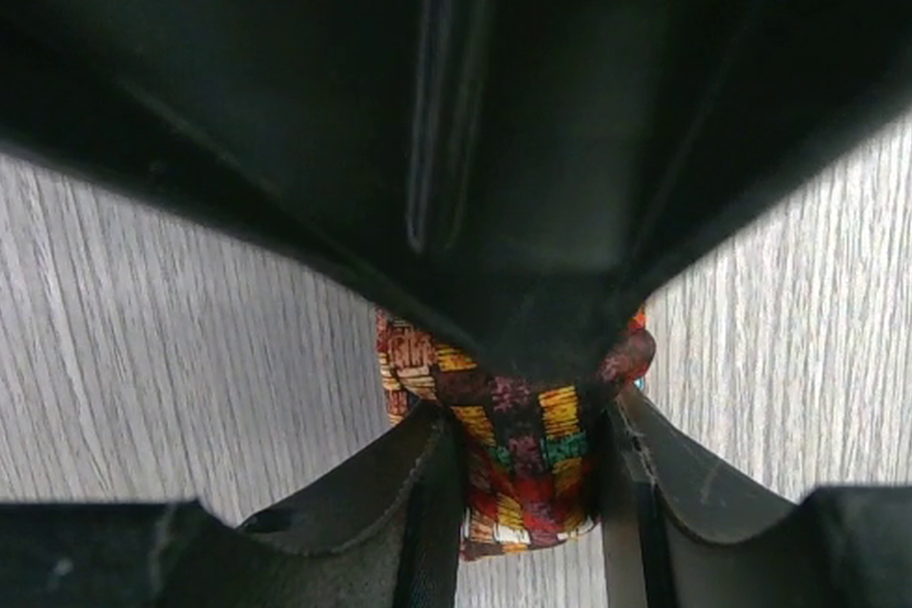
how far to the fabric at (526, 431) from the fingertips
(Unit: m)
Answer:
It's 0.037 m.
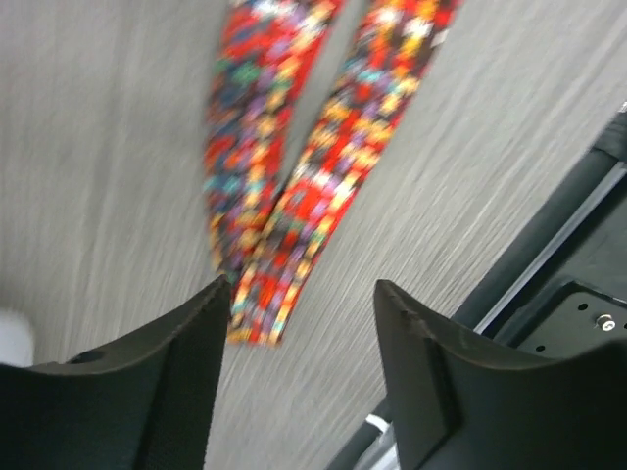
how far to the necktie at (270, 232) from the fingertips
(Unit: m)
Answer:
It's 0.073 m.
